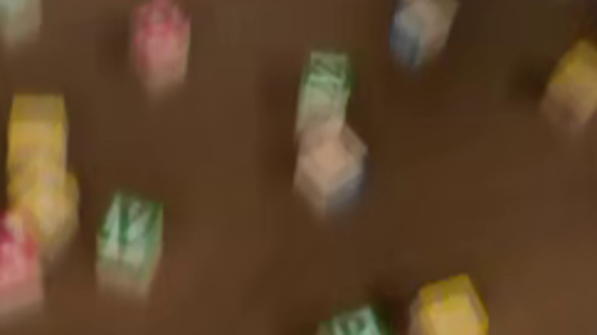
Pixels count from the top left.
the block at (134, 222) max extent: 57 mm.
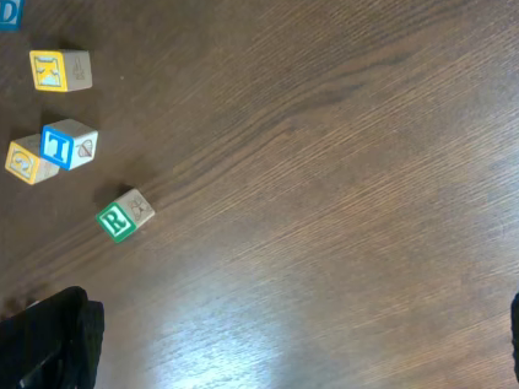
the cube at (128, 212) max extent: 43 mm.
